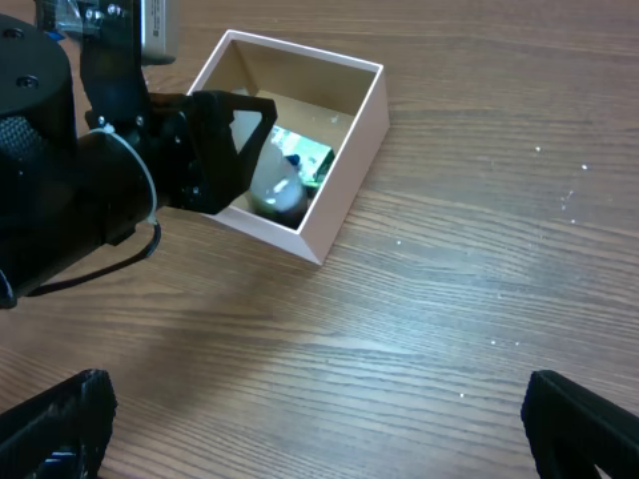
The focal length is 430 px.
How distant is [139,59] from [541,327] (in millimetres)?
393

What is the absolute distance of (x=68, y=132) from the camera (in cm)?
16.2

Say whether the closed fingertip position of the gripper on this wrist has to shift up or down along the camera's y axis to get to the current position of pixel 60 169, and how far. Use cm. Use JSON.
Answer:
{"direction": "up", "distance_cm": 6.2}

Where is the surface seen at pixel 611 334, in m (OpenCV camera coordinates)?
(0.262, 0.085, 0.389)

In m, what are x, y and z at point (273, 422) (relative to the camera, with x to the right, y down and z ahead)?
(-0.045, 0.180, 0.423)

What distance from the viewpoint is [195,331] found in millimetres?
471

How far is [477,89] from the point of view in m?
0.50

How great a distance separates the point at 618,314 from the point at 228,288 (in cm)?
38.3

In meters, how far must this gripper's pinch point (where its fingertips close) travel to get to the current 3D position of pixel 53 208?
0.15

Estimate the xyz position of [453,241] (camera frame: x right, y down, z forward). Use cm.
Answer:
(13.7, 0.2, 44.7)

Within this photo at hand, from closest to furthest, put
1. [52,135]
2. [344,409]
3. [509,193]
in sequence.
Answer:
1. [52,135]
2. [344,409]
3. [509,193]

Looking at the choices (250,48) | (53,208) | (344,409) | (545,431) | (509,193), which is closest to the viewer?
(545,431)

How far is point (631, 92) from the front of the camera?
0.46 m

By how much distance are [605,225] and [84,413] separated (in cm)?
47.0

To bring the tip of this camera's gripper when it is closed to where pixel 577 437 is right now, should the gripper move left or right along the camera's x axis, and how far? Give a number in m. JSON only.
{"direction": "right", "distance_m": 0.047}

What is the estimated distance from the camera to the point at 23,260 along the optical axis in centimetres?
19.4

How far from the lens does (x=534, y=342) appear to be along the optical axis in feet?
1.31

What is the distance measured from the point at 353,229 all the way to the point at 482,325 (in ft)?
0.53

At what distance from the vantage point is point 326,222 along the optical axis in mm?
425

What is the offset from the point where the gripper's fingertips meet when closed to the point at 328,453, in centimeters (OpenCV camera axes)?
(1.0, 16.6, 30.9)

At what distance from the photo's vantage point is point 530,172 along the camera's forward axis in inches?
17.89

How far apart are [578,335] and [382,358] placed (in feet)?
0.58

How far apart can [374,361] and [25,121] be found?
1.172ft

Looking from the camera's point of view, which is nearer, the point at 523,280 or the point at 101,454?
the point at 101,454

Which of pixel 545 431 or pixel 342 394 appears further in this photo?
pixel 342 394

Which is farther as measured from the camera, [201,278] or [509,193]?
[201,278]

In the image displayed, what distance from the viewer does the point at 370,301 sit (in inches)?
17.44
